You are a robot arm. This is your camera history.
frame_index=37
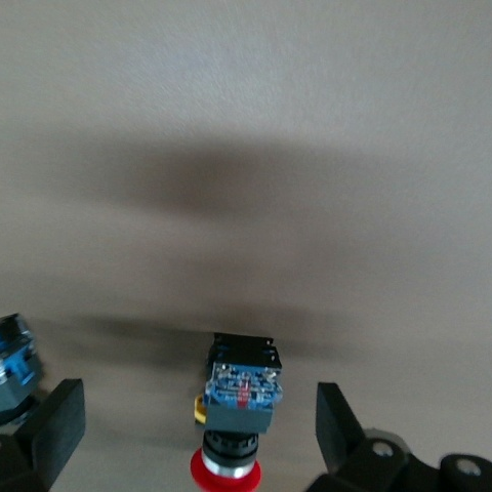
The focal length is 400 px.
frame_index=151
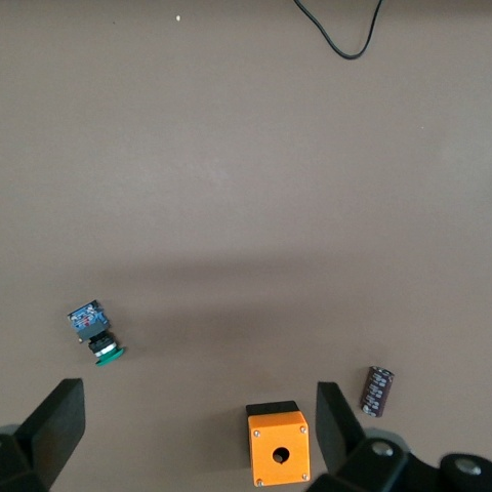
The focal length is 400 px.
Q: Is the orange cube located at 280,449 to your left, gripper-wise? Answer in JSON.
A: {"estimate": false}
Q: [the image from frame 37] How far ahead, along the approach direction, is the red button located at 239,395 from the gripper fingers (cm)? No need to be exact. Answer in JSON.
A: {"estimate_cm": 2}
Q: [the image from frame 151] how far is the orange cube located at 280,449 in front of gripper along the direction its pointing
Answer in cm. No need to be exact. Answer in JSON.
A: {"estimate_cm": 32}
